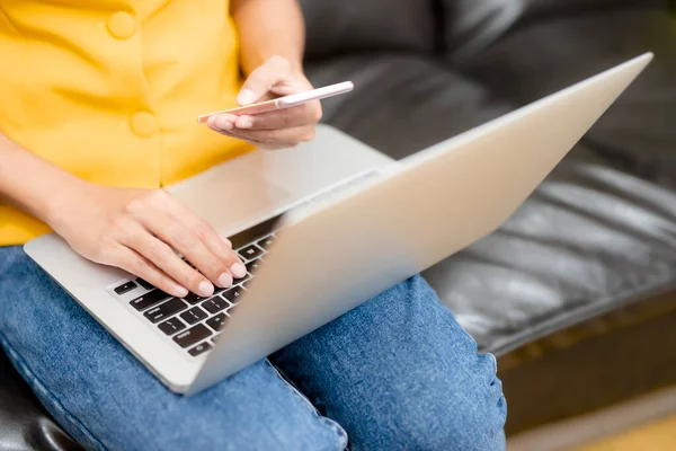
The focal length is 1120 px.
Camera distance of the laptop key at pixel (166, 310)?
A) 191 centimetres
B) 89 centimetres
B
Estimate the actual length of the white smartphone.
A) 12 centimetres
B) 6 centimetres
A
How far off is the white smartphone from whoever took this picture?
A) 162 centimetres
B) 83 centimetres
B
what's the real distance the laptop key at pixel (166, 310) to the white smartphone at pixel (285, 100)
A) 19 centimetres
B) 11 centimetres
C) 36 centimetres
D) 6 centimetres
A
